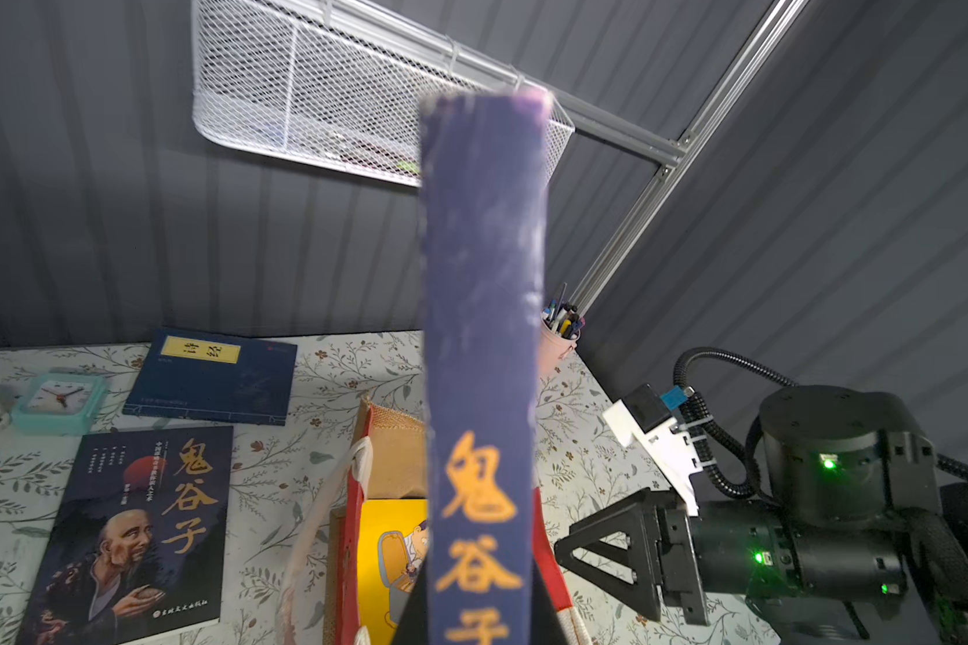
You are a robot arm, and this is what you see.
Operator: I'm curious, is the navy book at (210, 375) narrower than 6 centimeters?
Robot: no
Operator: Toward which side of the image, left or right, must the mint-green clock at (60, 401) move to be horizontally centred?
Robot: right
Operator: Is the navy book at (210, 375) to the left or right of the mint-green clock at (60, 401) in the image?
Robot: right
